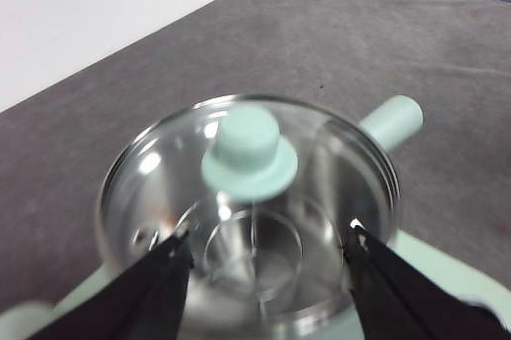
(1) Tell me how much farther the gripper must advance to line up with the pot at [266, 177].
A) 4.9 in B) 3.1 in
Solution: B
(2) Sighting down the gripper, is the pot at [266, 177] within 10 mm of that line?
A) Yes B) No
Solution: B
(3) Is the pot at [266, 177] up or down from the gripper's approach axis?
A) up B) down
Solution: B
